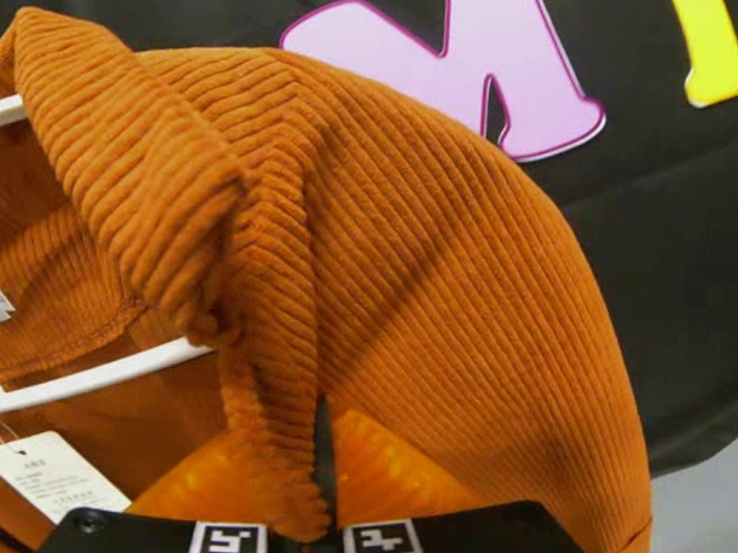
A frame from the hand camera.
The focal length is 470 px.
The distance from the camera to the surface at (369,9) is 45.2 centimeters.
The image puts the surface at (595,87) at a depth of 47.7 centimeters.
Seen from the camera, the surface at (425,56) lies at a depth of 47.5 centimeters.
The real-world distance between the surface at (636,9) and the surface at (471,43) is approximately 24.7 centimeters.
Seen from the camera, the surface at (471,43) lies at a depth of 46.4 centimeters.
